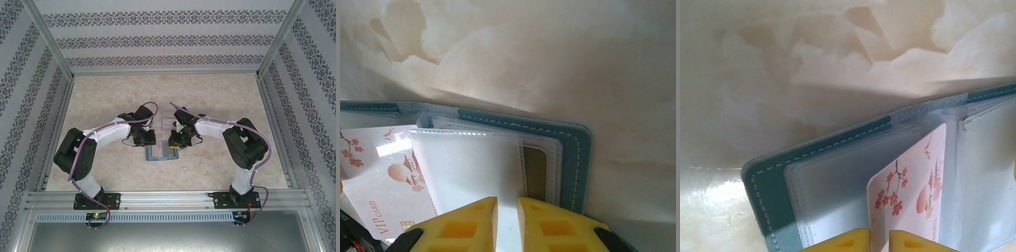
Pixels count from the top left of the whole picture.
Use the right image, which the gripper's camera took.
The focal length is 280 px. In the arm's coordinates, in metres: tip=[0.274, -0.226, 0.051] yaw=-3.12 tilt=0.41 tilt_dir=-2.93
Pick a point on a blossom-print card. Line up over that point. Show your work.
Blossom-print card: pixel (911, 188)
Where the gripper would land: (850, 193)
Offset right in the image ≈ 0.019 m
Offset up in the image ≈ 0.009 m
Image right, in the arm's axes = (cos(yaw), sin(yaw)) = (cos(-3.12), sin(-3.12)) = (-1.000, -0.022)
Image up, in the arm's axes = (-sin(yaw), cos(yaw)) = (0.022, -1.000)
Move = offset right × image right + offset up × image up = 0.019 × (-1.000, -0.022) + 0.009 × (0.022, -1.000) = (-0.019, -0.009) m
Target = tip + move = (0.274, -0.226) + (-0.019, -0.009) = (0.255, -0.235) m
Distance to move = √((-0.019)² + (-0.009)²) = 0.021 m
Already lined up (within 0.02 m)? 0.021 ≥ 0.02, so no
